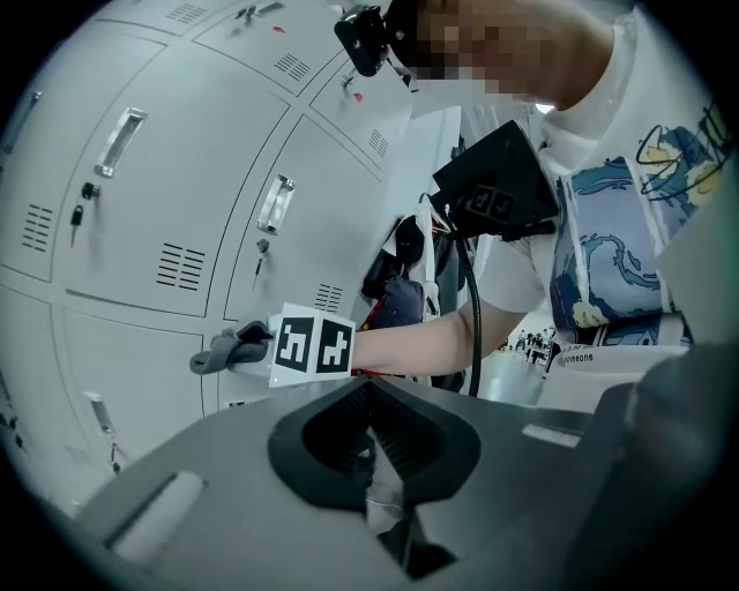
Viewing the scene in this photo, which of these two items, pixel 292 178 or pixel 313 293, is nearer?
pixel 292 178

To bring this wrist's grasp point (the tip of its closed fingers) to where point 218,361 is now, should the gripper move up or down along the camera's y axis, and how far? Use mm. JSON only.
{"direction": "down", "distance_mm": 32}

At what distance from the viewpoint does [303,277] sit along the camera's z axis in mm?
327

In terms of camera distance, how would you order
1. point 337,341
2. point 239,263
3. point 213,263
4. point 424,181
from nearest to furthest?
1. point 337,341
2. point 213,263
3. point 239,263
4. point 424,181

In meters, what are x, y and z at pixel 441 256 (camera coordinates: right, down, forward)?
(0.474, -0.243, 1.070)

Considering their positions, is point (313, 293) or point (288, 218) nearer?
point (288, 218)

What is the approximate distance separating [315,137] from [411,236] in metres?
0.716

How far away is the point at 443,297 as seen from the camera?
104.8cm

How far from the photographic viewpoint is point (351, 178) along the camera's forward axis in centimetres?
35.2

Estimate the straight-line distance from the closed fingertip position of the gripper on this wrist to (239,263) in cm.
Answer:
26.9

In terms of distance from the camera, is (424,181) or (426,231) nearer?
(426,231)

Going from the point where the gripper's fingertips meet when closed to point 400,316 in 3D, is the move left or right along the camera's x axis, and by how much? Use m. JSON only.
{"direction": "right", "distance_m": 0.126}

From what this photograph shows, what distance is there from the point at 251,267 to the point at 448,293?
1063mm

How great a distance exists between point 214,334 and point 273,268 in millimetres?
152

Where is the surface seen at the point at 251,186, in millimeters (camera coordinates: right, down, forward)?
(-185, -170, 218)

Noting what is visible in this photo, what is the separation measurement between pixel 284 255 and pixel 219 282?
0.117 m

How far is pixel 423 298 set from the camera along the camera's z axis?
84.4 cm

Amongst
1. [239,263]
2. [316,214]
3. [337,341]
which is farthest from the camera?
[316,214]

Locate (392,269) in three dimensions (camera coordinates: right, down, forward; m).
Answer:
(0.140, -0.148, 1.032)

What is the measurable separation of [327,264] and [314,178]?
17.6 cm

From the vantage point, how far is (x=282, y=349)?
16.2 cm

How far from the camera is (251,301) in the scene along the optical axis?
26.5cm

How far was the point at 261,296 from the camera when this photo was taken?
27.6 cm

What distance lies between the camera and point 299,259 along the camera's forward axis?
1.029 ft

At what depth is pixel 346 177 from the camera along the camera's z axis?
1.123 feet

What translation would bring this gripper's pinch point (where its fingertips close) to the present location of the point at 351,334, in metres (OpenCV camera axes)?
(-0.027, -0.009, 0.078)

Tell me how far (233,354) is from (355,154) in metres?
0.463
